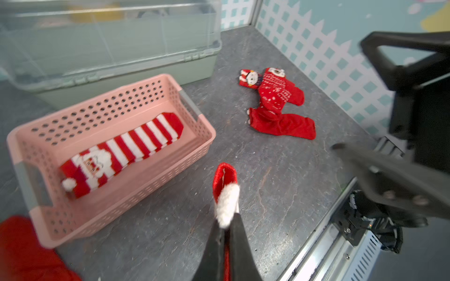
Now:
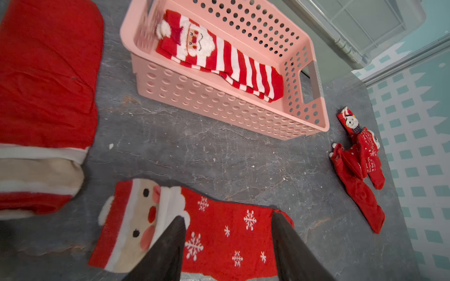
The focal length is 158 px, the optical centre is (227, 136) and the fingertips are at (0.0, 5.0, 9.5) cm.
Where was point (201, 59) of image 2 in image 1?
[108, 171]
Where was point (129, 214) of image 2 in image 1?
out of view
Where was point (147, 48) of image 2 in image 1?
[68, 208]
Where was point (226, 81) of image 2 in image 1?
[137, 161]
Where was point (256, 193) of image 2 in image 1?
[208, 207]
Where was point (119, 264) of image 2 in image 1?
out of view
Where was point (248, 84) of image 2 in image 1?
[152, 149]
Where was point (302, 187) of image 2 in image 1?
[240, 168]
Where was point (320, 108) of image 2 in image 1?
[203, 123]
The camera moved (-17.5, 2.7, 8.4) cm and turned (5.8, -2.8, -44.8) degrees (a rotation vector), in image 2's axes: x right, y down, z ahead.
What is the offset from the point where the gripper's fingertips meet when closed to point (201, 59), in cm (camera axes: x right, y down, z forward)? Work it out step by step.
Match in image 1: (108, 171)
Lens distortion: small
Corrected for the turn = (108, 171) rotated by (-5.8, 2.8, 44.8) degrees = (123, 96)
Parallax in x = 123 - 201 = -78 px
Pixels from centre = 123 - 227 = -104 px
Depth = (focal length · move right - pixels from centre · move ahead) / parallax = (158 · (-17.5) - (-104) · 8.4) / (-78) = (-2765 - (-873.6)) / (-78) = -1891.4 / (-78) = 24.2 cm
Right of the camera ≈ -3.9 cm
Down from the camera ≈ -11.1 cm
Offset = (right, down, depth) - fingertips = (-3.9, -11.1, 24.2) - (0.0, 5.0, 9.5) = (-3.9, -16.1, 14.7) cm
Between the fingers? no
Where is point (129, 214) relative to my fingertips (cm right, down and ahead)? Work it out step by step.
Match in image 1: out of view, so can't triangulate
Depth ≈ 15.0 cm
Right of the camera ≈ -9.3 cm
Down from the camera ≈ 7.0 cm
Offset = (right, down, depth) - fingertips = (-9.3, 7.0, 15.0) - (0.0, 5.0, 9.5) = (-9.3, 2.0, 5.5) cm
Between the fingers? no
